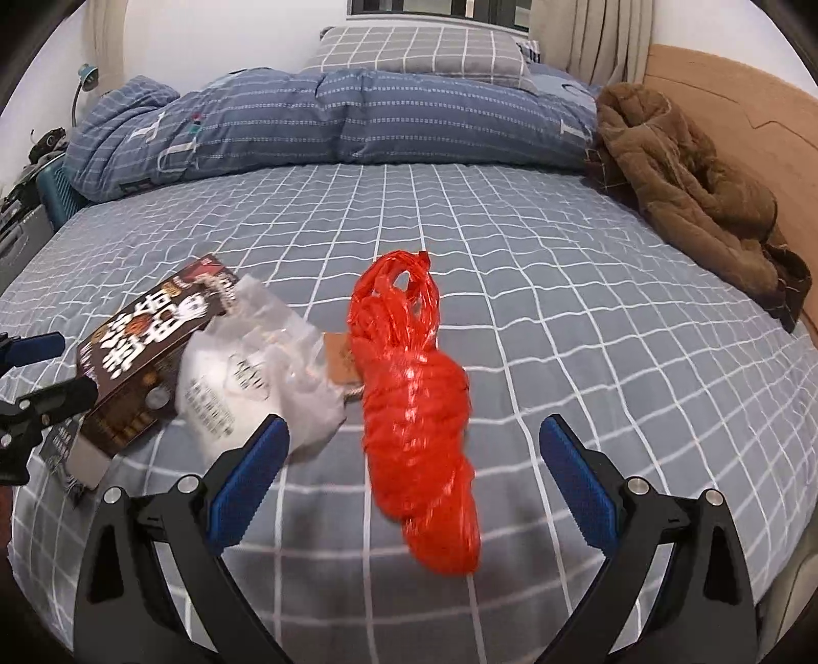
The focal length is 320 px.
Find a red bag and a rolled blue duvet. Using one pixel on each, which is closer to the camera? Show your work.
Red bag: at (414, 404), depth ~ 13.4 cm
Rolled blue duvet: at (317, 118), depth ~ 49.8 cm
Compare the depths: 13.4 < 49.8
Answer: red bag
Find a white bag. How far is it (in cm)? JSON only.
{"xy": [256, 378], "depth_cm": 14.8}
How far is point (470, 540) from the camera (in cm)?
10.6
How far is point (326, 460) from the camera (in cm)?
15.8
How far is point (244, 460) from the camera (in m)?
0.076
